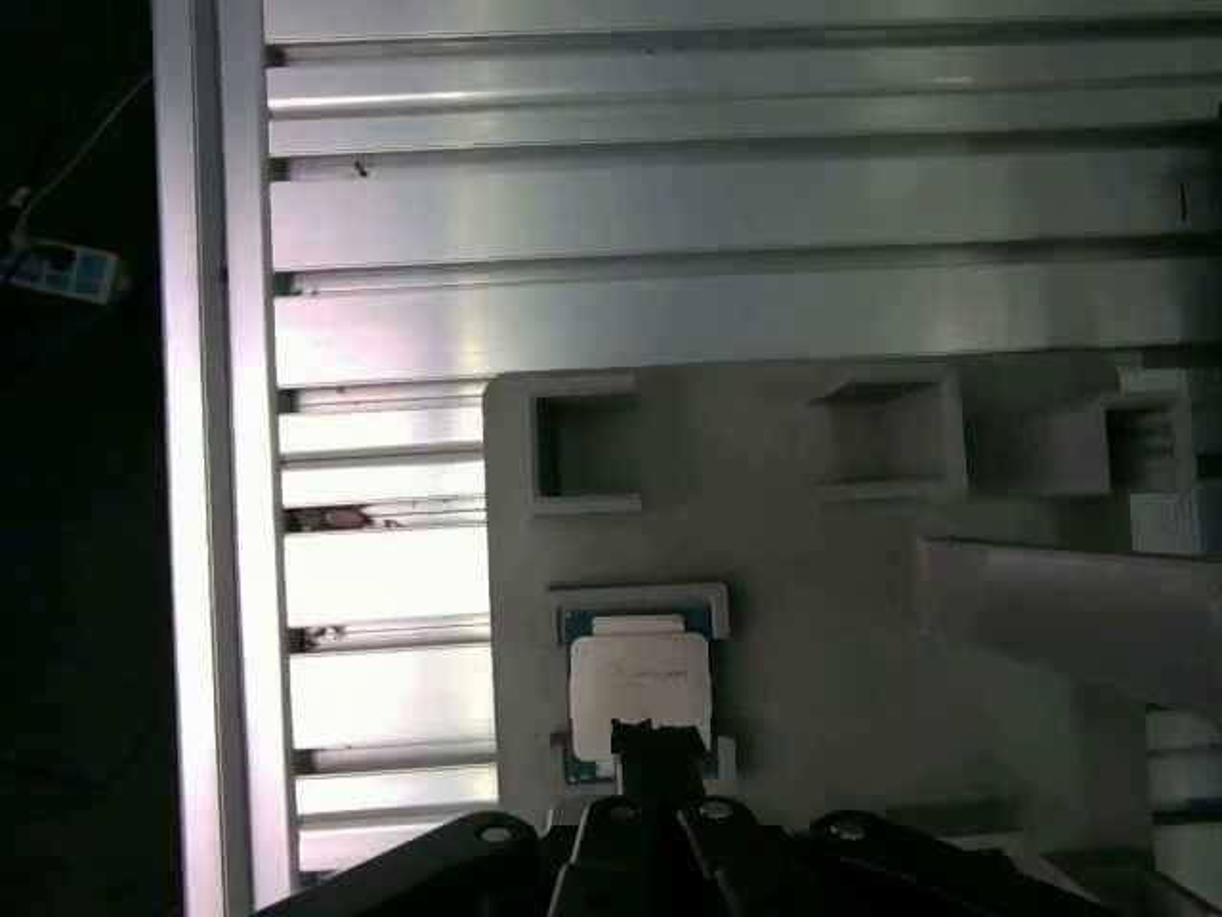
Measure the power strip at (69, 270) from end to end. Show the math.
True size ≈ 13.8 cm
Edge pixels: (21, 261), (124, 282)
Size in pixels = √((124 − 21)² + (282 − 261)²) = 105 px
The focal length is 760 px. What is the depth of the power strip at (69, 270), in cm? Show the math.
Depth = focal length × true size ÷ size in pixels = 760 × 13.8 ÷ 105 = 99.9 cm
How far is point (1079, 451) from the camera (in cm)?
22.2
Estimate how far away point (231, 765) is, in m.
0.25
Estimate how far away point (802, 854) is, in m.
0.11
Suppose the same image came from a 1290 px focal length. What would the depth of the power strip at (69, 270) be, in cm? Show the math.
Depth = focal length × true size ÷ size in pixels = 1290 × 13.8 ÷ 105 = 169.5 cm
